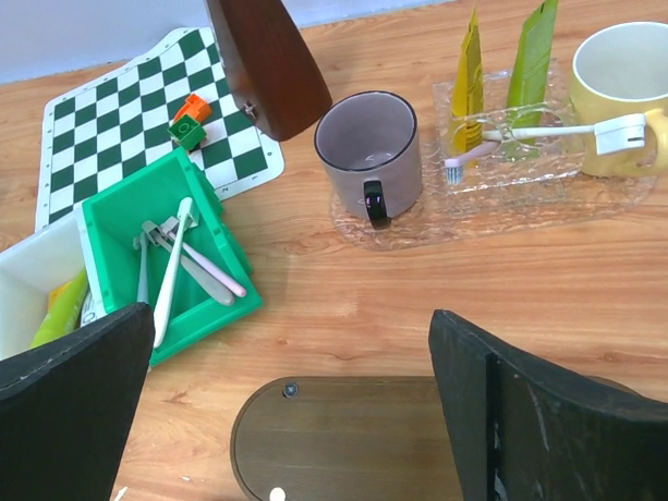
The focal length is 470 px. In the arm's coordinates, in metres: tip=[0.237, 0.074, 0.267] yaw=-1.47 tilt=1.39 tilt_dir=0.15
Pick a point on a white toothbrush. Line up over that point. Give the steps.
White toothbrush: at (164, 304)
Going straight down, the gripper lands at: (389, 431)
Gap right in the image ≈ -0.190 m
Gap up in the image ≈ 0.113 m
Image right, in the arm's axes = (cos(yaw), sin(yaw)) = (cos(-1.47), sin(-1.47)) = (0.101, -0.995)
Image up, in the arm's axes = (-sin(yaw), cos(yaw)) = (0.995, 0.101)
Move = gap right × image right + gap up × image up = -0.190 × (0.101, -0.995) + 0.113 × (0.995, 0.101) = (0.093, 0.200) m
Goal = tip + move = (0.237, 0.074) + (0.093, 0.200) = (0.330, 0.274) m
Distance to move = √(0.093² + 0.200²) = 0.221 m
Lined up already (within 0.02 m)? 0.221 ≥ 0.02, so no
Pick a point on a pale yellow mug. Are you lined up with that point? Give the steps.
Pale yellow mug: at (638, 60)
Going straight down, the gripper lands at: (389, 431)
Gap right in the image ≈ 0.225 m
Gap up in the image ≈ 0.258 m
Image right, in the arm's axes = (cos(yaw), sin(yaw)) = (cos(-1.47), sin(-1.47)) = (0.101, -0.995)
Image up, in the arm's axes = (-sin(yaw), cos(yaw)) = (0.995, 0.101)
Move = gap right × image right + gap up × image up = 0.225 × (0.101, -0.995) + 0.258 × (0.995, 0.101) = (0.279, -0.198) m
Goal = tip + move = (0.237, 0.074) + (0.279, -0.198) = (0.516, -0.124) m
Distance to move = √(0.279² + (-0.198)²) = 0.342 m
Lined up (within 0.02 m)? 0.342 ≥ 0.02, so no
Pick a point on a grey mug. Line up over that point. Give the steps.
Grey mug: at (365, 138)
Going straight down, the gripper lands at: (389, 431)
Gap right in the image ≈ 0.001 m
Gap up in the image ≈ 0.270 m
Image right, in the arm's axes = (cos(yaw), sin(yaw)) = (cos(-1.47), sin(-1.47)) = (0.101, -0.995)
Image up, in the arm's axes = (-sin(yaw), cos(yaw)) = (0.995, 0.101)
Move = gap right × image right + gap up × image up = 0.001 × (0.101, -0.995) + 0.270 × (0.995, 0.101) = (0.269, 0.026) m
Goal = tip + move = (0.237, 0.074) + (0.269, 0.026) = (0.506, 0.100) m
Distance to move = √(0.269² + 0.026²) = 0.270 m
Lined up already (within 0.02 m)? 0.270 ≥ 0.02, so no
